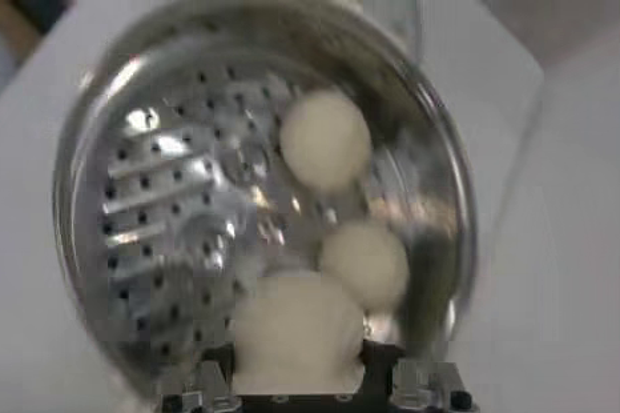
How wide do my fingers need to spread to hold the small round cream-white dough bun located at [326, 145]?
around 7 cm
depth from camera for the small round cream-white dough bun located at [326, 145]
around 33 cm
